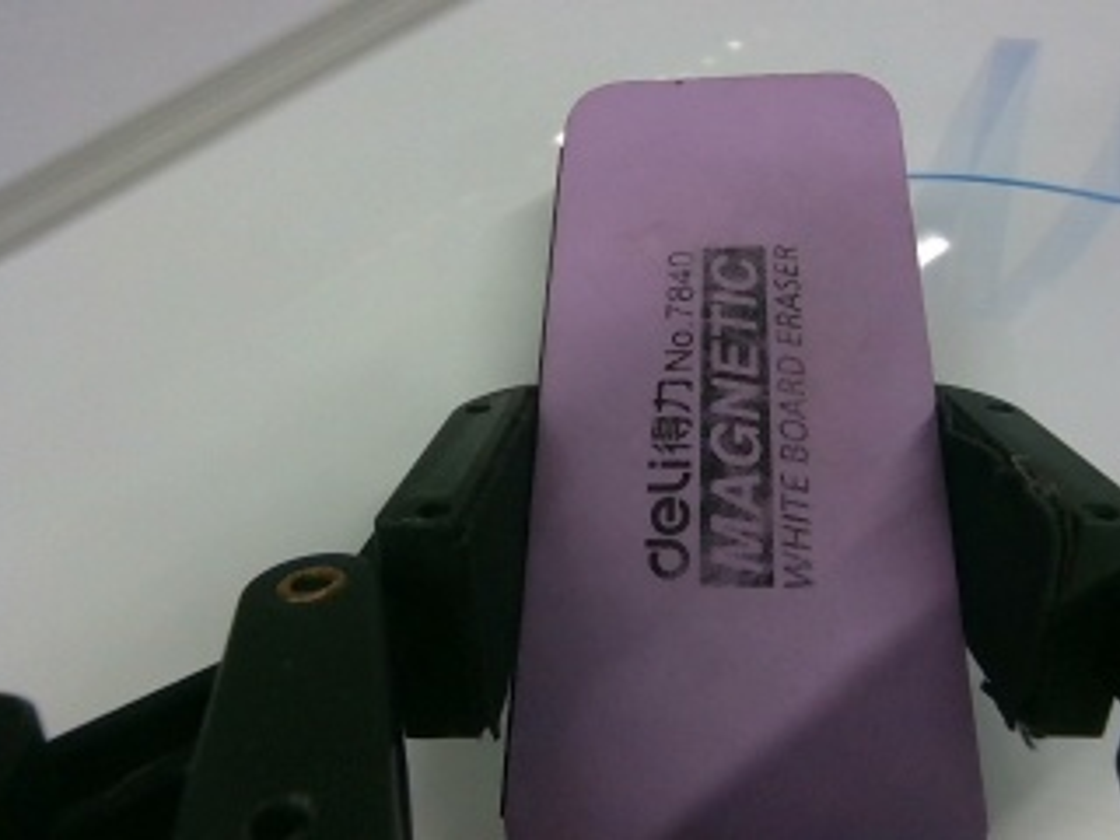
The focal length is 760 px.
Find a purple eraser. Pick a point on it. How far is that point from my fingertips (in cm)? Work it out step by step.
Where the fingertips would meet: pixel (726, 464), depth ~ 11.2 cm
Purple eraser: pixel (743, 708), depth ~ 7.6 cm
Forward = object depth - fingertip depth = 7.6 - 11.2 = -3.6 cm
Right of the fingertips ~ -0.2 cm
Down from the fingertips ~ 2.2 cm
Straight-line distance = sqrt(forward**2 + right**2 + down**2) = sqrt((-3.6)**2 + (-0.2)**2 + 2.2**2) = 4.2 cm
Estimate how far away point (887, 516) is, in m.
0.081
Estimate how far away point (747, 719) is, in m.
0.075
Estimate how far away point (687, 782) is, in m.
0.074
